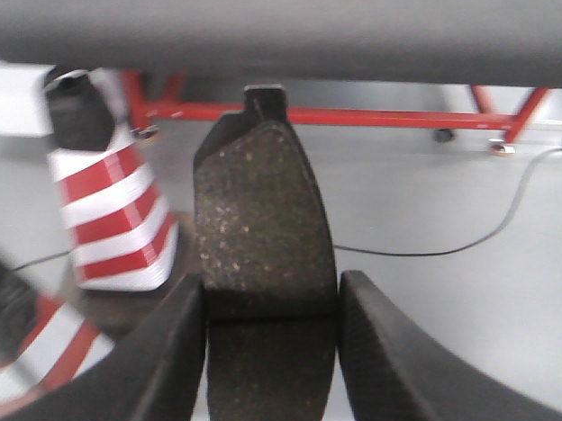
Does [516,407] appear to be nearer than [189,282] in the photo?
Yes

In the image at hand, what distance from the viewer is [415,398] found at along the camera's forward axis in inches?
2.78

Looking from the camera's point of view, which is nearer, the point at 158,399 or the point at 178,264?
the point at 158,399

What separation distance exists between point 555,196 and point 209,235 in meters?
1.646

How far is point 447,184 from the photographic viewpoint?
4.890ft

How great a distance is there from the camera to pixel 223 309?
11.3cm

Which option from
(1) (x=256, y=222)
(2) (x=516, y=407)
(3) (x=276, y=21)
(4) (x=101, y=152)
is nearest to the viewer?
(2) (x=516, y=407)

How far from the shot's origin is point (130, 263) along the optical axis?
123.2 centimetres

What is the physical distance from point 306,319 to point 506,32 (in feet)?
2.453

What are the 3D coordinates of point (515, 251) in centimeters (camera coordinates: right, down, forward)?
(68.4, 11.9, 132.6)

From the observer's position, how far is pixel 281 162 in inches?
4.28

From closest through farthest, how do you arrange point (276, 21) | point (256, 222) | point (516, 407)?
point (516, 407) → point (256, 222) → point (276, 21)

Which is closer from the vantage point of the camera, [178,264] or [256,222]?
[256,222]

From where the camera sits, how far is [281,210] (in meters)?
0.110

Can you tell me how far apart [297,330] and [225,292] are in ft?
0.069

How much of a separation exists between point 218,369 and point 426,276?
4.027 ft

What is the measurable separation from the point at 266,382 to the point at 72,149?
103.7cm

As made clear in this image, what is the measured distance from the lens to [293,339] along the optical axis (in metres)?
0.116

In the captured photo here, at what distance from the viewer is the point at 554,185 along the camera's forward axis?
1503 millimetres

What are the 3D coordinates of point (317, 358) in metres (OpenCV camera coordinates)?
(0.010, 0.039, 0.119)

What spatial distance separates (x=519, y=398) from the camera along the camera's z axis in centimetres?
7.1

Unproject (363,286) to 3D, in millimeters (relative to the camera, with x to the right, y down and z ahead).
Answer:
(21, 19, 114)

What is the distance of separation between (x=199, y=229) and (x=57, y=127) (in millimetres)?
958
